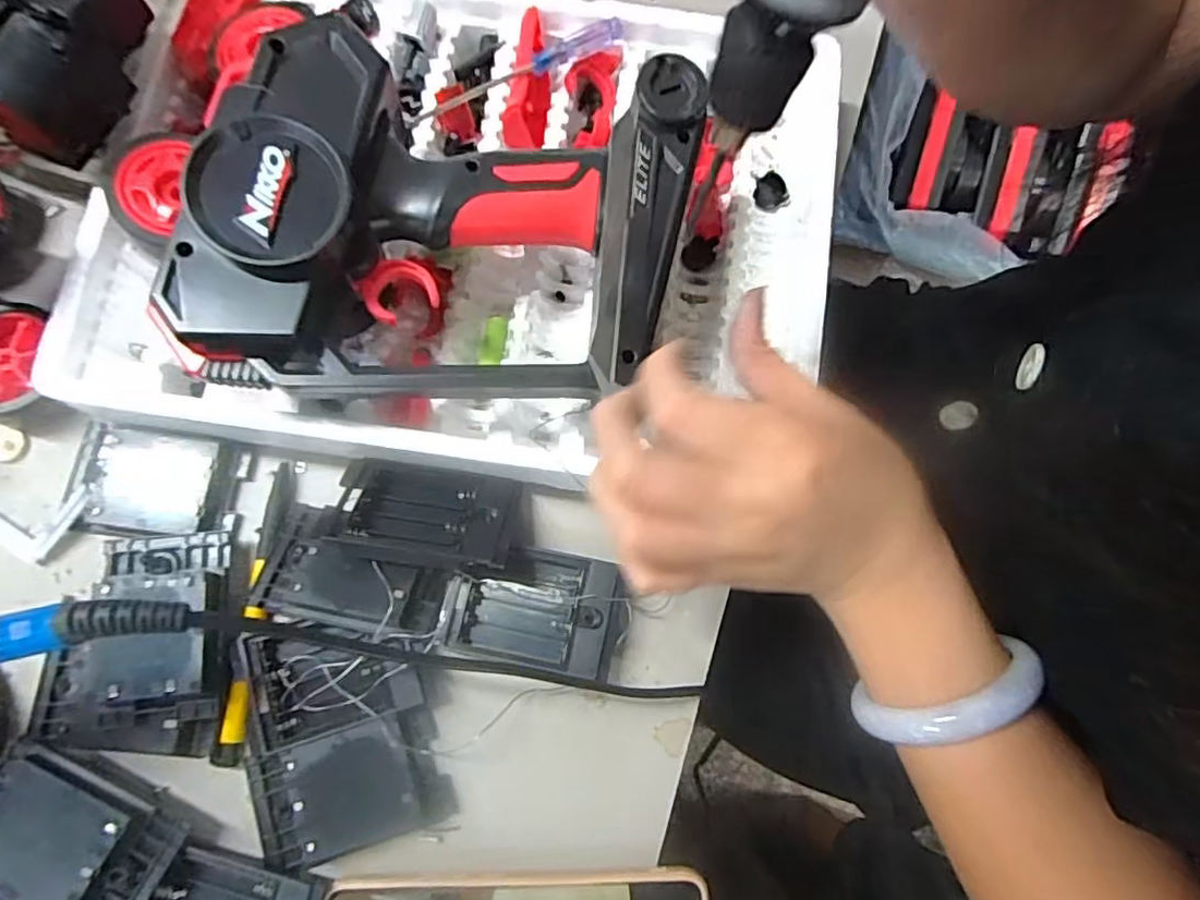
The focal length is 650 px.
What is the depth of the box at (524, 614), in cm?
30.2
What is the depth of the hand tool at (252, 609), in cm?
29.6
